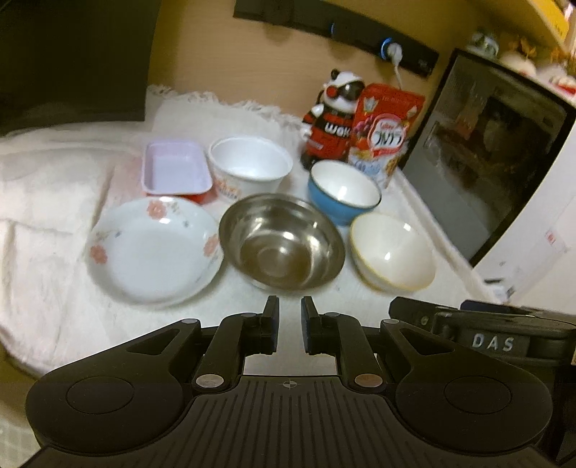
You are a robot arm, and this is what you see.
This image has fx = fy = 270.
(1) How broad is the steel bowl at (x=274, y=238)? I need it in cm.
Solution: 17.7
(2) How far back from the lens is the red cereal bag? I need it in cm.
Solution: 52.6
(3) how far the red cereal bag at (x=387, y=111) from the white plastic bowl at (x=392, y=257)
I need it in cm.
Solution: 32.8
